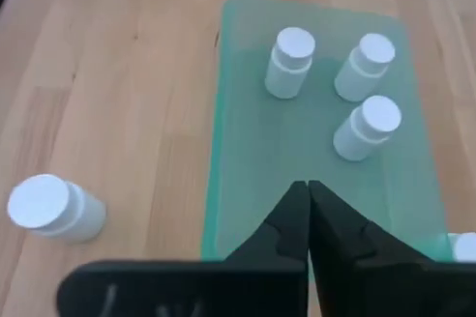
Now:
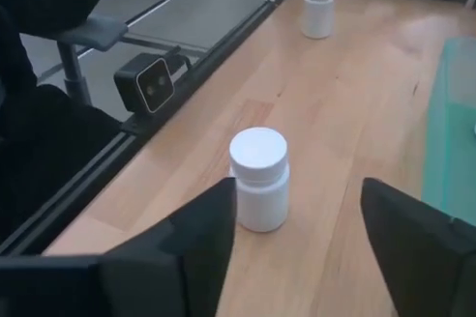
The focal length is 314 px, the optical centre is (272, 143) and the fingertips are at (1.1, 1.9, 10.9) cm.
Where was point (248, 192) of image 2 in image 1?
[49, 235]
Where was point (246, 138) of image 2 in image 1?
[26, 192]
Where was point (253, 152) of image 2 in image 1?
[37, 209]
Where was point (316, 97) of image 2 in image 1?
[118, 66]
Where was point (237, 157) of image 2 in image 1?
[20, 220]
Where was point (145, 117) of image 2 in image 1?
out of view
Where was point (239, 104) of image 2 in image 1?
[28, 96]
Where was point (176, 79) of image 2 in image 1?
out of view
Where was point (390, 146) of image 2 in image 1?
[197, 113]
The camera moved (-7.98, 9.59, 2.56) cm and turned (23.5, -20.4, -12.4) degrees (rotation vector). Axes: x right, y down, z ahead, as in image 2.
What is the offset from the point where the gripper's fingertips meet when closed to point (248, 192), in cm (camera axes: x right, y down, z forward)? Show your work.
In image 1: (49, 235)
Lens distortion: small
Corrected for the turn = (49, 235) rotated by (-23.5, 20.4, 12.4) degrees = (138, 325)
Shift in y = 325 − 192 = 133 px
Pixels from centre = 325 − 143 = 182 px
Depth = (focal length × move down − pixels from centre × move ahead) / shift = (314 × 9.59 − 182 × 2.56) / 133 = (3011.26 − 465.92) / 133 = 2545.34 / 133 = 19.1 cm
Right of the camera = (x − centre x) × depth / focal length = (248 − 272) × 19.1 / 314 = -1.5 cm
Down from the camera = (y − centre y) × depth / focal length = (192 − 143) × 19.1 / 314 = 3.0 cm
From the fingertips = (right, down, depth) − fingertips = (-1.5, 3.0, 19.1) − (1.1, 1.9, 10.9) = (-2.6, 1.1, 8.2) cm
Would closing now pinch that exact spot? no
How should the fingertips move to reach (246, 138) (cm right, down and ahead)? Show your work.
In image 1: (26, 192)
Lens distortion: small
Corrected for the turn = (26, 192) rotated by (-23.5, 20.4, 12.4) degrees = (139, 274)
Shift in y = 274 − 138 = 136 px
Pixels from centre = 274 − 143 = 131 px
Depth = (focal length × move down − pixels from centre × move ahead) / shift = (314 × 9.59 − 131 × 2.56) / 136 = (3011.26 − 335.36) / 136 = 2675.9 / 136 = 19.7 cm
Right of the camera = (x − centre x) × depth / focal length = (246 − 272) × 19.7 / 314 = -1.6 cm
Down from the camera = (y − centre y) × depth / focal length = (138 − 143) × 19.7 / 314 = -0.3 cm
From the fingertips = (right, down, depth) − fingertips = (-1.6, -0.3, 19.7) − (1.1, 1.9, 10.9) = (-2.7, -2.2, 8.8) cm
Would closing now pinch that exact spot? no
